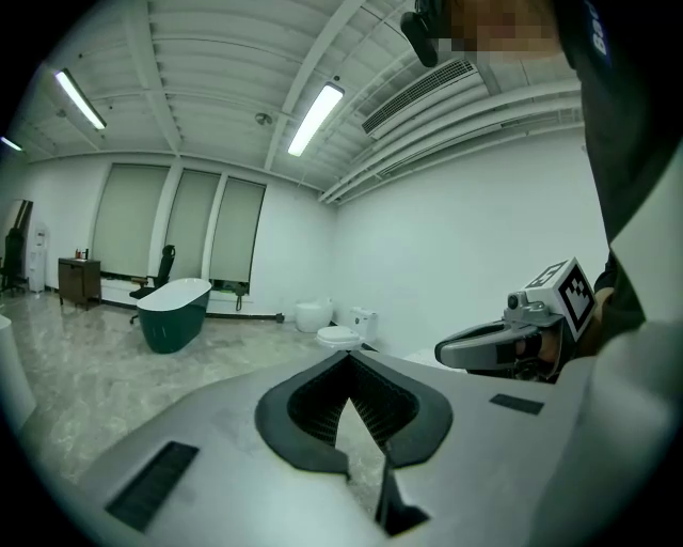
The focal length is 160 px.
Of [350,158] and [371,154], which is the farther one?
[350,158]

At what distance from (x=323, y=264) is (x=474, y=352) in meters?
3.351

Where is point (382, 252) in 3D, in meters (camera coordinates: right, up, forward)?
(0.553, 0.283, 2.235)

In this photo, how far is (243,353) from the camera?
1.638 m

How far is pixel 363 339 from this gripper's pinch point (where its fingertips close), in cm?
176.7

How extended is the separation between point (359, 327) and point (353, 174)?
212.4 cm

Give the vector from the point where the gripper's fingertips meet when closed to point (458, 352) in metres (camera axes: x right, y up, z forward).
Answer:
(0.105, -0.025, 0.020)

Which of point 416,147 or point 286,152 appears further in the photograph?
point 286,152

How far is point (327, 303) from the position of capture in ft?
9.090

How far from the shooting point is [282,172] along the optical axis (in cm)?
265.5

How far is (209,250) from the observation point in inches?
93.51

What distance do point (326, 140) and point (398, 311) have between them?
257.1cm

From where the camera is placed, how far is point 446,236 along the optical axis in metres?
1.496

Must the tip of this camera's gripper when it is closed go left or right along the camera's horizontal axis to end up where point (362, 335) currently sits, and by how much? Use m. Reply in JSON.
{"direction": "right", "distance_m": 0.207}

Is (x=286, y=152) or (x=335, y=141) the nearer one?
(x=335, y=141)

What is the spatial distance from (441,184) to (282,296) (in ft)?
10.238

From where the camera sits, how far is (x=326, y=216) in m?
3.390

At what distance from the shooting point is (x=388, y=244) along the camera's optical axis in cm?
215.1

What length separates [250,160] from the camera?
2344 millimetres

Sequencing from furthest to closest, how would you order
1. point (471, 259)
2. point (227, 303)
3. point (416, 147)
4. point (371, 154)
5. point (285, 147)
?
point (227, 303), point (285, 147), point (371, 154), point (416, 147), point (471, 259)

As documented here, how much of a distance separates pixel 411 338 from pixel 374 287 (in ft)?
2.855

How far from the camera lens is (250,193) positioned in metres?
2.700

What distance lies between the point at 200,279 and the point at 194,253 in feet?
1.874

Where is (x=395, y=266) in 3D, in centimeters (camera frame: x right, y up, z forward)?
(67.2, 7.9, 203.1)

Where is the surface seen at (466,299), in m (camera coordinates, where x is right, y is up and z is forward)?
(1.143, -0.251, 1.272)

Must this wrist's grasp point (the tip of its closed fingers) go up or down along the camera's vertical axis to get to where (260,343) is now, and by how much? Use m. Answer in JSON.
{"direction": "down", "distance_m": 0.914}

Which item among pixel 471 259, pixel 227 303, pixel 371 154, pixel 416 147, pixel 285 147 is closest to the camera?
pixel 471 259
